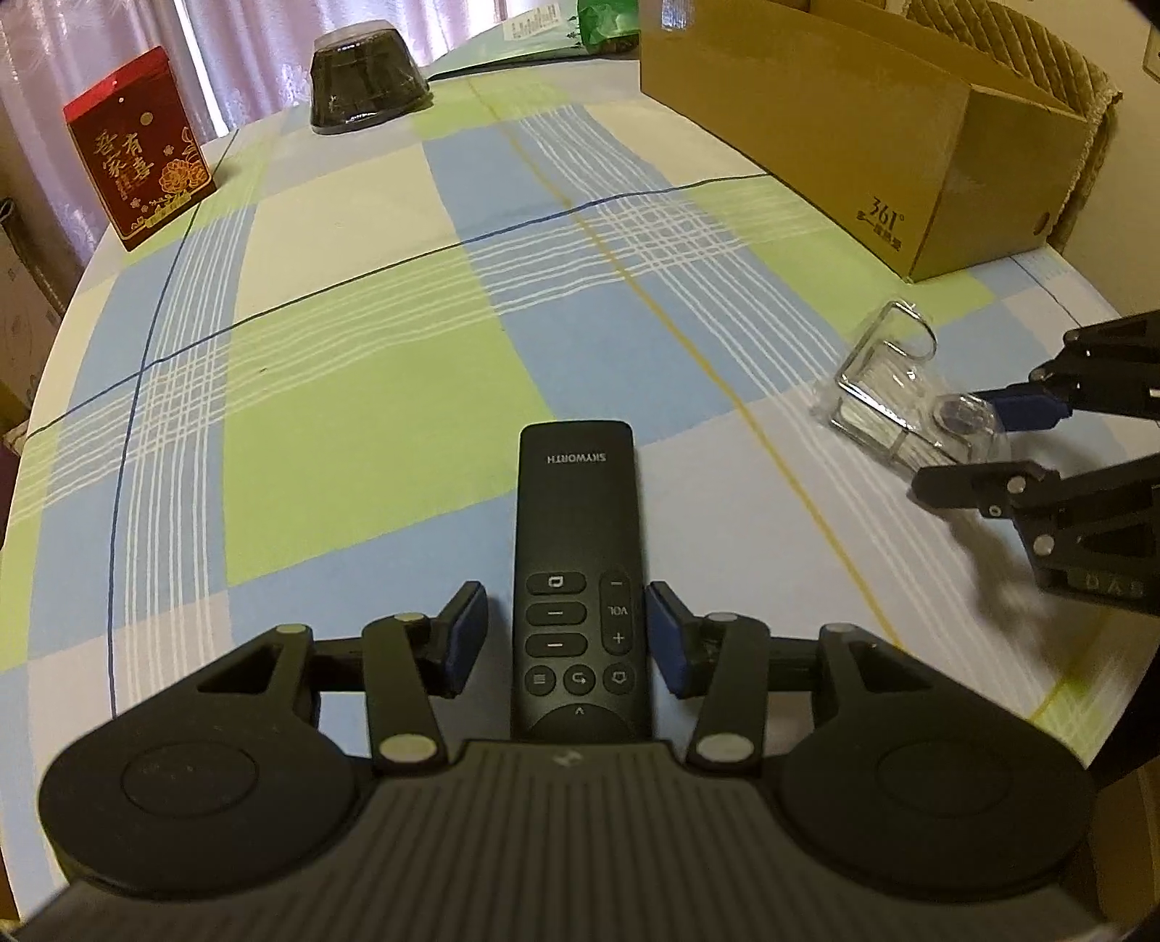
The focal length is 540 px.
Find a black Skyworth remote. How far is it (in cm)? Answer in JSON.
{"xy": [578, 619], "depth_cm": 14.4}
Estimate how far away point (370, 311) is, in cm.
26.0
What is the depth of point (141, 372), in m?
0.253
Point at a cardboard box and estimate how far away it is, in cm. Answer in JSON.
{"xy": [936, 155], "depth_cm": 19.3}
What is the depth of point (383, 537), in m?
0.188
